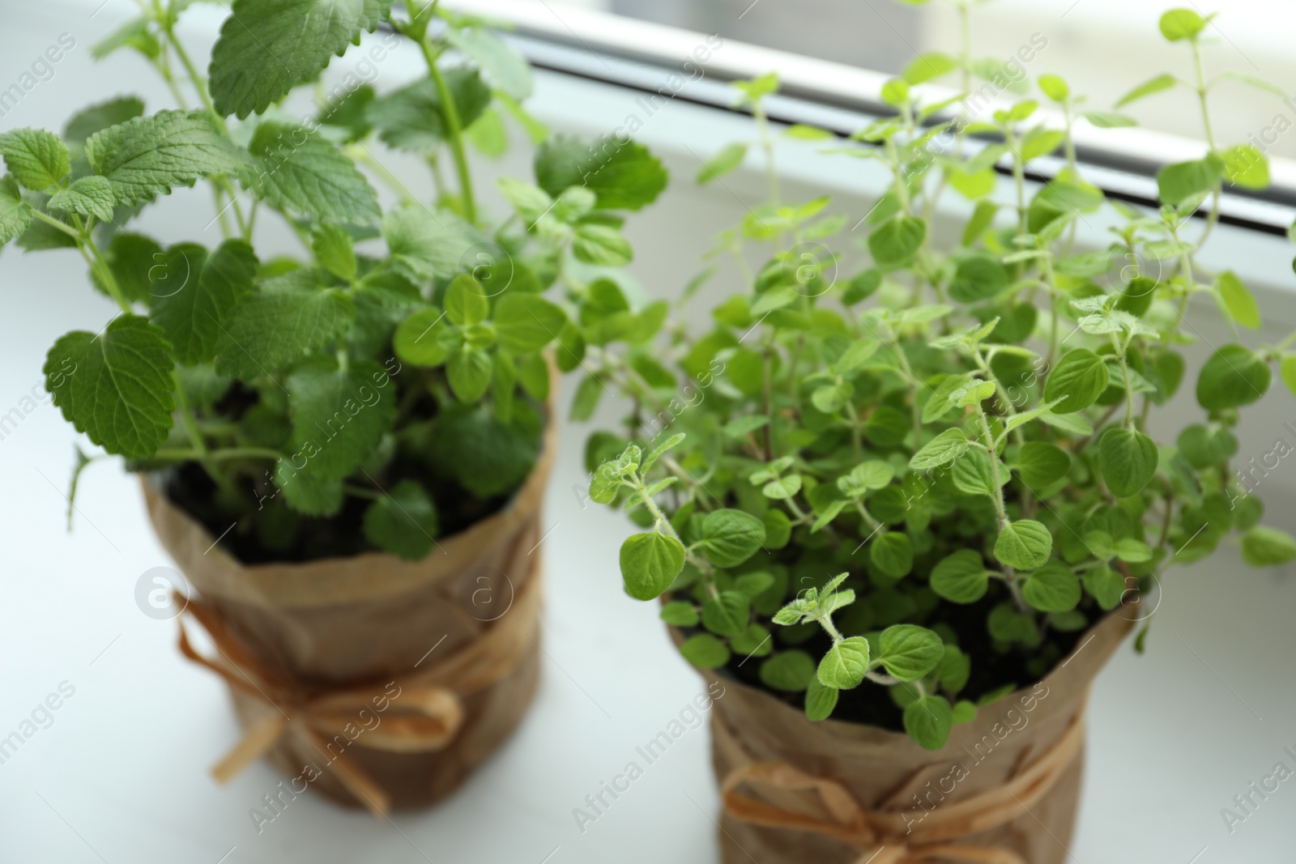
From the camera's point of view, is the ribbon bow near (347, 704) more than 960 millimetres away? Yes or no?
No

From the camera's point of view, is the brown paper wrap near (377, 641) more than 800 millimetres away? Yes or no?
No

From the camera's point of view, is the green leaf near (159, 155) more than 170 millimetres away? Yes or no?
Yes

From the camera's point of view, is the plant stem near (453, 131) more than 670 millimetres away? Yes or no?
No

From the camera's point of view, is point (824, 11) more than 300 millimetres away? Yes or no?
Yes

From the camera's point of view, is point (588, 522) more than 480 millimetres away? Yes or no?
Yes

